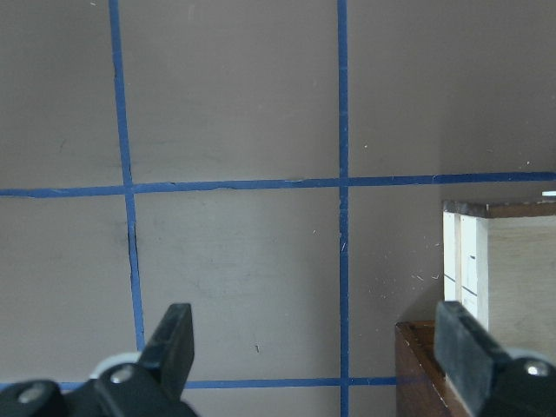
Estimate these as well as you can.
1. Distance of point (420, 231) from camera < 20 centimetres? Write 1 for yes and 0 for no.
0
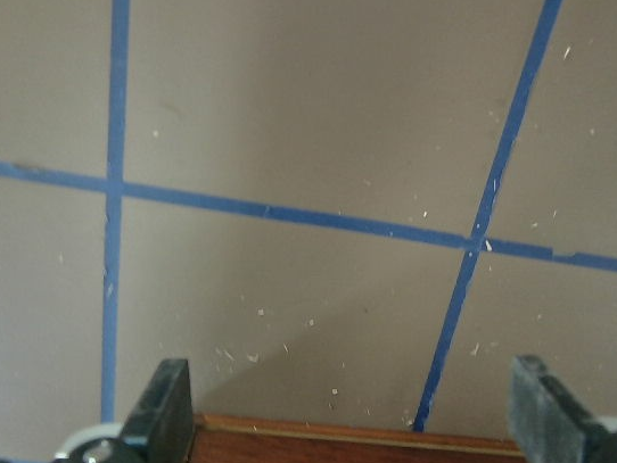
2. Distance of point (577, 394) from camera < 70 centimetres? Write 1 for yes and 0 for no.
1
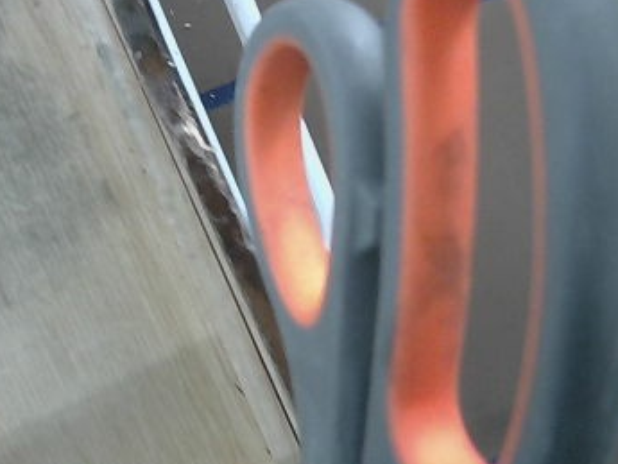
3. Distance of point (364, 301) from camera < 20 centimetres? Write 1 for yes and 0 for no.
1
